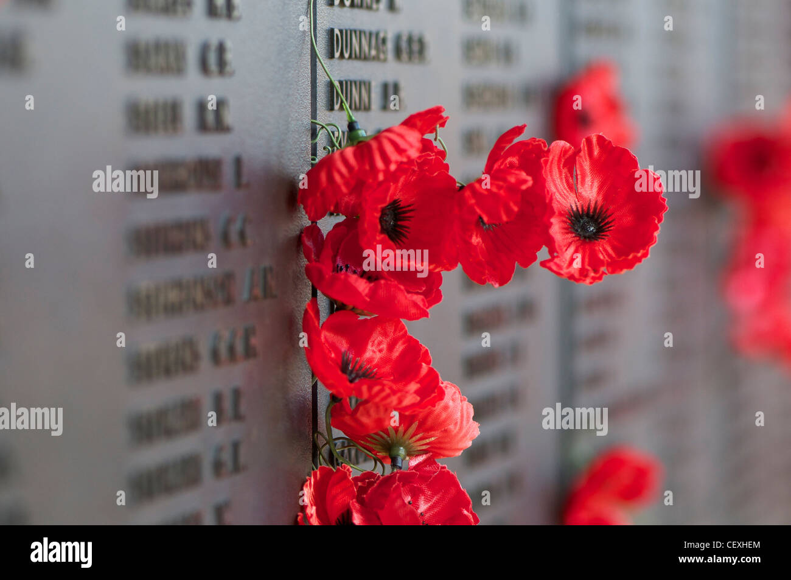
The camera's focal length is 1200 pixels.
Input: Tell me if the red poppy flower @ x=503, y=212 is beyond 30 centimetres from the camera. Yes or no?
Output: Yes.
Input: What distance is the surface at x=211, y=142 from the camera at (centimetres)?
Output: 53.5
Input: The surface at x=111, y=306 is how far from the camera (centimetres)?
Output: 49.6
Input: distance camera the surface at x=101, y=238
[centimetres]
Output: 49.0
